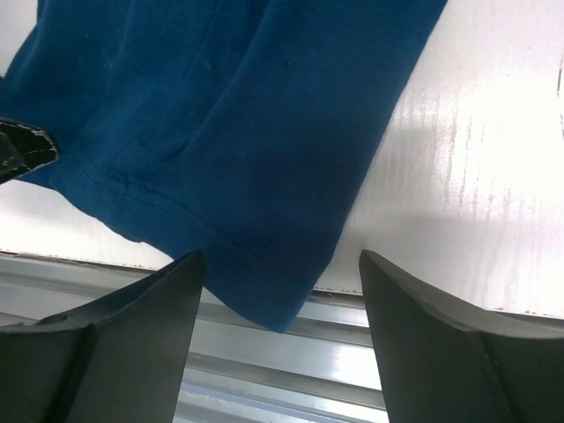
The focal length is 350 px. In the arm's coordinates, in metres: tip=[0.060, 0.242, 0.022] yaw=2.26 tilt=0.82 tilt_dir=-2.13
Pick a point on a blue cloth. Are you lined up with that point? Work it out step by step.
Blue cloth: at (218, 125)
Spot straight below the gripper: (289, 250)
Offset right in the image ≈ -0.032 m
Offset up in the image ≈ 0.057 m
Image right, in the arm's axes = (cos(yaw), sin(yaw)) = (cos(2.26), sin(2.26)) = (-0.636, 0.772)
Image up, in the arm's axes = (-sin(yaw), cos(yaw)) = (-0.772, -0.636)
Move = offset right * image right + offset up * image up = -0.032 * (-0.636, 0.772) + 0.057 * (-0.772, -0.636) = (-0.024, -0.061) m
New position = tip + move = (0.060, 0.242) + (-0.024, -0.061) = (0.036, 0.181) m
Length of the move = sqrt((-0.024)^2 + (-0.061)^2) = 0.066 m
Lined up (within 0.02 m)? 0.066 >= 0.02, so no
